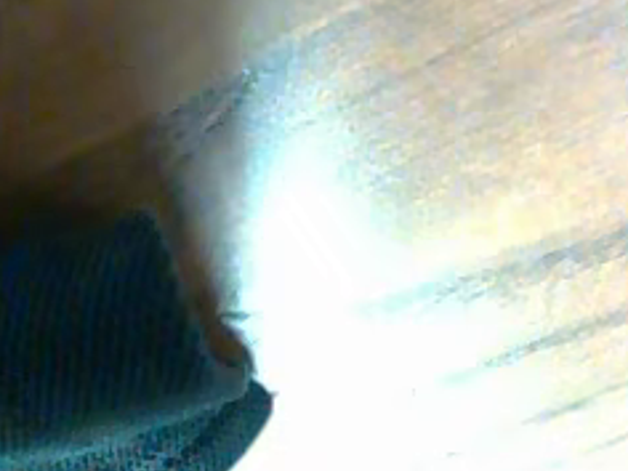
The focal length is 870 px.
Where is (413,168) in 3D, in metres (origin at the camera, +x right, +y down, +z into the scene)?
(0.009, -0.006, 0.089)

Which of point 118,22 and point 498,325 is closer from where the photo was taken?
point 118,22

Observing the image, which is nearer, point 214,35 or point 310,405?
point 214,35

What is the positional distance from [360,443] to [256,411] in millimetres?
24

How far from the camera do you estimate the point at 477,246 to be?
0.101 metres

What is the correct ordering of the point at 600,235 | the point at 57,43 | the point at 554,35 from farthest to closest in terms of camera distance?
the point at 600,235, the point at 554,35, the point at 57,43

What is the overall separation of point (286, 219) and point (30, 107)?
0.096 feet

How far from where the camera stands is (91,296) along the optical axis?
0.242 feet

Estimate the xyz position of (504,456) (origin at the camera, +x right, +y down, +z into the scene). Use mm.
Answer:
(27, 33, 137)

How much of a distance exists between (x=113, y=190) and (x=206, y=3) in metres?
0.019

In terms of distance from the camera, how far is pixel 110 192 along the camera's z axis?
0.075 m

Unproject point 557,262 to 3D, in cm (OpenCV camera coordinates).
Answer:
(2.7, 0.3, 10.9)

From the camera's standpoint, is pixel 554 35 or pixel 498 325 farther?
pixel 498 325

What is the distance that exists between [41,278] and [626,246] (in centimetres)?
7.1

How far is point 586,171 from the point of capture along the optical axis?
0.100 metres

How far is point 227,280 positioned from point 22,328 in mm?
24

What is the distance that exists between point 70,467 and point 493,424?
66 millimetres

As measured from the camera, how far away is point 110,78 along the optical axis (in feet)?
0.222

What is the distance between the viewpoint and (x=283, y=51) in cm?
7.3

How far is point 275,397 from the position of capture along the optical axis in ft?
0.345

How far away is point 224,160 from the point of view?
0.257 feet

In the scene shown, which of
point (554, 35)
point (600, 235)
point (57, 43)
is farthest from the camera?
point (600, 235)

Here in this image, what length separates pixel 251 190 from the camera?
0.082m
